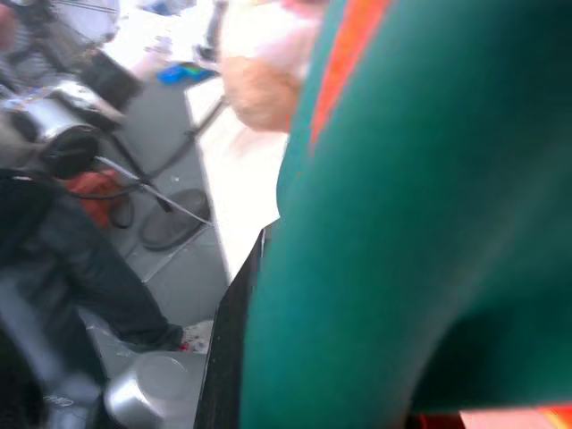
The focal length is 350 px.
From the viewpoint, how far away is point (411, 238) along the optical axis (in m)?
0.05

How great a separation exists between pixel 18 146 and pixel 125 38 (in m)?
0.16

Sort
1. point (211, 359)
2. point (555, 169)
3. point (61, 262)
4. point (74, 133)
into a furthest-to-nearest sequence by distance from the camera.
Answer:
point (61, 262), point (74, 133), point (211, 359), point (555, 169)

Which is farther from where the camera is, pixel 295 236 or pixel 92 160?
pixel 92 160

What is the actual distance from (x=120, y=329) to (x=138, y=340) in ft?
0.27

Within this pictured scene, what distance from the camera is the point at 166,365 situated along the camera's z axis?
1.267ft

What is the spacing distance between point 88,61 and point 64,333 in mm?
566

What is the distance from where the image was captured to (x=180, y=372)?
388 mm

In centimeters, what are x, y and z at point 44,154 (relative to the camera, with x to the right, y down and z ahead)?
(-23.0, -5.8, 33.8)

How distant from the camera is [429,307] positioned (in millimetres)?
53

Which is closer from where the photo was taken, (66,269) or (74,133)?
(74,133)

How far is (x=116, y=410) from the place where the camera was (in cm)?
36.9

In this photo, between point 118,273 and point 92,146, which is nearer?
point 92,146

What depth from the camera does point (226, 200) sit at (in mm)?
370

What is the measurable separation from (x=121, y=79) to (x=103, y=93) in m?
0.03

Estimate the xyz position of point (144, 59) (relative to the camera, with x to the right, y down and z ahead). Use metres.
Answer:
(-0.151, -0.170, 0.385)

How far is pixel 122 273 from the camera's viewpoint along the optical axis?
2.653 ft

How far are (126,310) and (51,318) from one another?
0.20m

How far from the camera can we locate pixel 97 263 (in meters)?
0.74

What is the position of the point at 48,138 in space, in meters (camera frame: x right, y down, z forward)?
(-0.223, -0.073, 0.335)

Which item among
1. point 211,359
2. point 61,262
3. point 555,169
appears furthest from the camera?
point 61,262

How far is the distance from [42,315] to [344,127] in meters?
0.78

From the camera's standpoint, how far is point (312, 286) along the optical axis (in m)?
0.05
